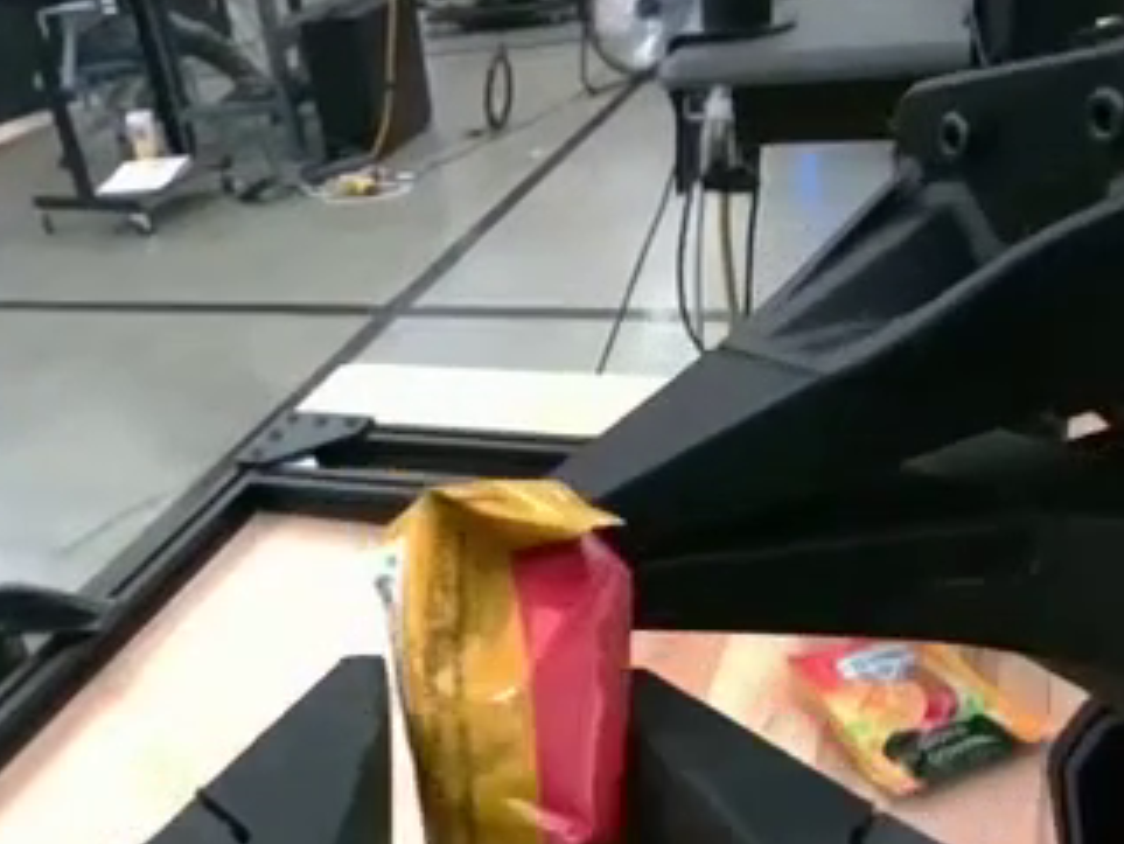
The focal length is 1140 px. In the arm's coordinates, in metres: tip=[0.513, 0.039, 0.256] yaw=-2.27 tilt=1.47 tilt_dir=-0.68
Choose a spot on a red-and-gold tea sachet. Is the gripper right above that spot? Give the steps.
Red-and-gold tea sachet: at (509, 663)
Going straight down, the gripper lands at: (510, 711)
Offset right in the picture ≈ 0.000 m
Offset up in the picture ≈ -0.014 m (measured parallel to the ground, though from here the point appears above the landing spot)
Picture right, in the arm's axes = (cos(yaw), sin(yaw)) = (cos(-2.27), sin(-2.27)) = (-0.644, -0.765)
Picture up, in the arm's axes = (-sin(yaw), cos(yaw)) = (0.765, -0.644)
Move = offset right · picture right + offset up · picture up = 0.000 · (-0.644, -0.765) + (-0.014) · (0.765, -0.644) = (-0.011, 0.009) m
New position = tip + move = (0.513, 0.039) + (-0.011, 0.009) = (0.502, 0.048) m
Distance to move = √((-0.011)² + 0.009²) = 0.014 m
Lined up (within 0.02 m)? 0.014 < 0.02, so yes
